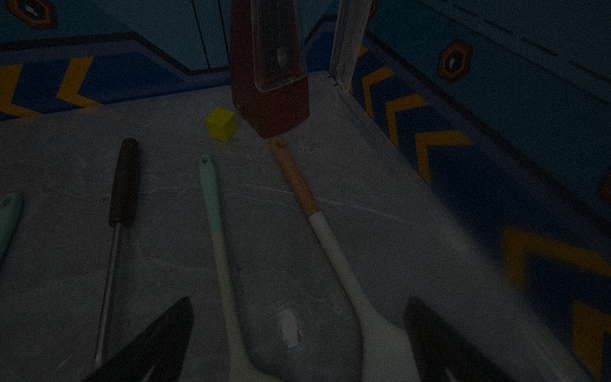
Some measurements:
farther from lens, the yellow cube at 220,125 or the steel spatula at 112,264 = The yellow cube
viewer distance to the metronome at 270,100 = 0.284 metres
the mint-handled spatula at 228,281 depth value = 0.199 metres
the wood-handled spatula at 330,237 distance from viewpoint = 0.224 metres
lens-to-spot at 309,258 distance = 0.225 metres
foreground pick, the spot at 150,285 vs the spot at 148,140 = The spot at 150,285
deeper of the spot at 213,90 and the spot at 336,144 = The spot at 213,90
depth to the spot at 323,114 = 0.361 metres
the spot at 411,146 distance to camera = 0.364 metres
